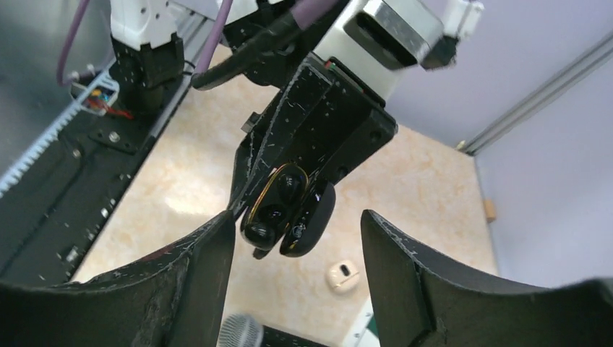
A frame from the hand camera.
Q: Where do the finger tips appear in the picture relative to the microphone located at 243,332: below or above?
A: above
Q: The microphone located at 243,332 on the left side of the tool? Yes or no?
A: yes
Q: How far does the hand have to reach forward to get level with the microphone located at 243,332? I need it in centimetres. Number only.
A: 1.5
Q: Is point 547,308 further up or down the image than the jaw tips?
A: down
